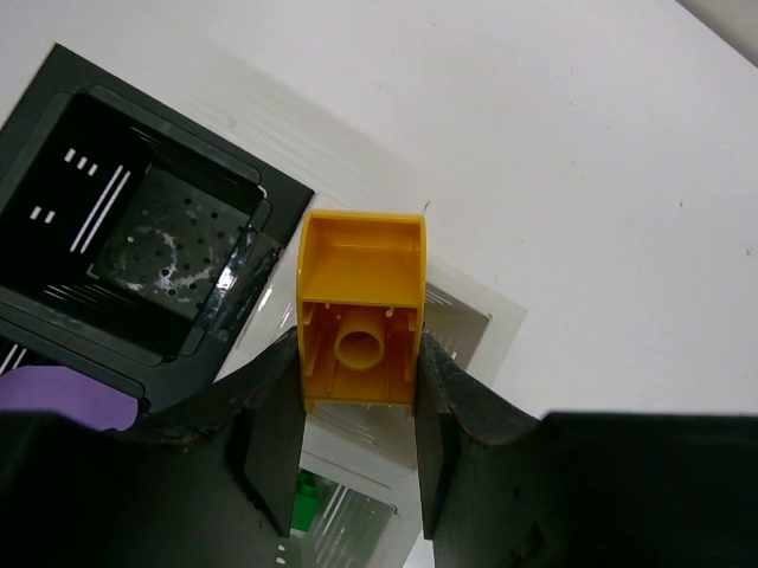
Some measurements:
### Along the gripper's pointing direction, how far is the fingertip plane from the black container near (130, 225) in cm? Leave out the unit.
11.4

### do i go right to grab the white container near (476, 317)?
Yep.

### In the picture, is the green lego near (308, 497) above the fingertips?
Nope.

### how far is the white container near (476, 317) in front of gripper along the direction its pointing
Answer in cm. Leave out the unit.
4.1

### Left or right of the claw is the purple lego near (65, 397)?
left

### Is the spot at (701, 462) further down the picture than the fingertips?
Yep.

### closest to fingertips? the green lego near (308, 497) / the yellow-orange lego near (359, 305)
yellow-orange lego

